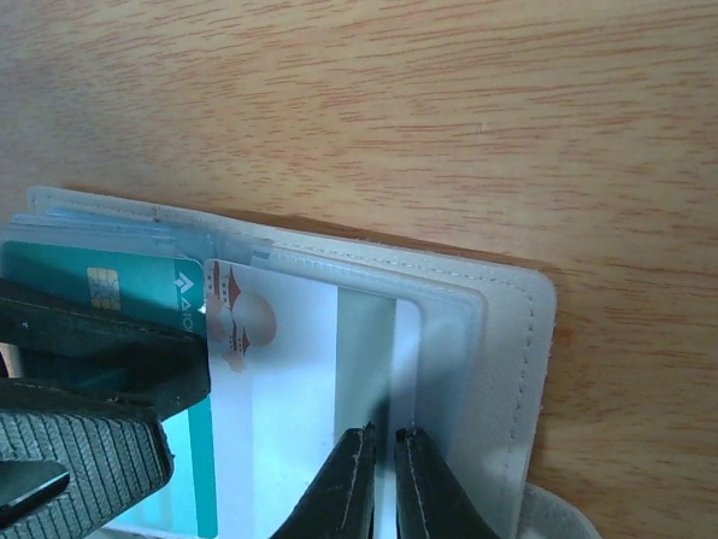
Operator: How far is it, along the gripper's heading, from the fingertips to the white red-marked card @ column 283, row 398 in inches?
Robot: 0.6
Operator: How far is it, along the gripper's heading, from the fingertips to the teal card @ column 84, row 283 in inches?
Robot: 1.3
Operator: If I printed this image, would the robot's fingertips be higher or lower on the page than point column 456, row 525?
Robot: higher
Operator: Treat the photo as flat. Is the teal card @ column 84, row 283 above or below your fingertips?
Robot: above
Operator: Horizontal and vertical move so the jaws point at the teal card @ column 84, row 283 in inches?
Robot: 2.9 left, 0.9 up
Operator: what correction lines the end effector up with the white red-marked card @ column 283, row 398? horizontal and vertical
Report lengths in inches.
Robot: 0.9 left, 0.1 up
